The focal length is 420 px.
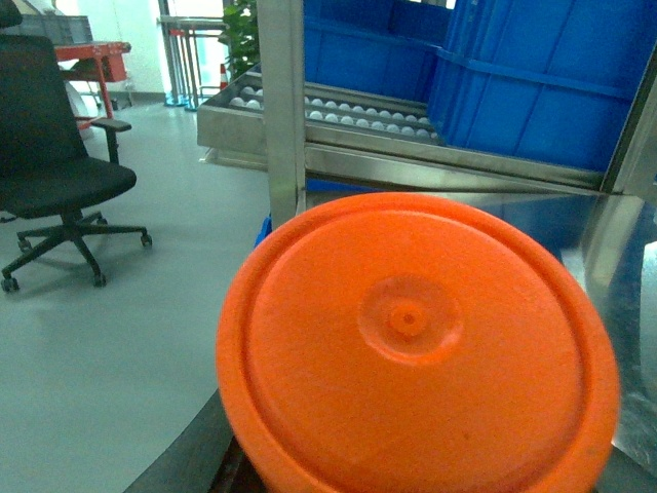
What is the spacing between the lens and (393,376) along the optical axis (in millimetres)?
66

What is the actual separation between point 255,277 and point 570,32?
0.844 metres

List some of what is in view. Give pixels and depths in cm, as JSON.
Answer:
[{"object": "orange disc", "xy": [416, 344], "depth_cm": 6.7}]

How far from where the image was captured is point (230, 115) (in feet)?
2.334

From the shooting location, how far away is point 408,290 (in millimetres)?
69

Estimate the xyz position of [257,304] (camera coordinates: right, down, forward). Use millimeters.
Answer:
(-13, 8, 67)

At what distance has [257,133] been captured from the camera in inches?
28.52

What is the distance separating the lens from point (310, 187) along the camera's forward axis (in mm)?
776

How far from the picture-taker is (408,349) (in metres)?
0.067

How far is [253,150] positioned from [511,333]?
727mm

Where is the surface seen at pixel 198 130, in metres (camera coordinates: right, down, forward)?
(-0.241, -0.219, 0.725)

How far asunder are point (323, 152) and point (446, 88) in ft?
1.200

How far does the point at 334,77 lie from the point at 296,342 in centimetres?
121.3

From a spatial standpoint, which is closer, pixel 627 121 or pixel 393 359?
pixel 393 359

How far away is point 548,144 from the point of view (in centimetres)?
79.5

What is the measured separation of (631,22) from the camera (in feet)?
2.230

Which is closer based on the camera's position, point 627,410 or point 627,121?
point 627,410

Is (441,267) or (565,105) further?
(565,105)
